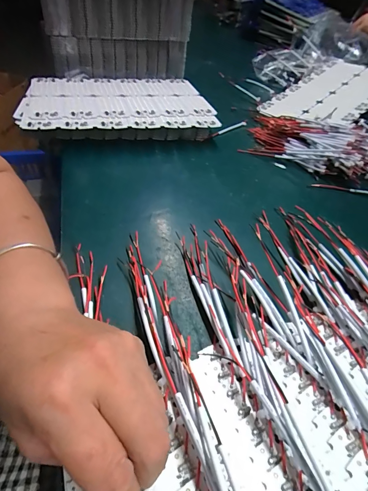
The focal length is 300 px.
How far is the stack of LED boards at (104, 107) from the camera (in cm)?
50.2
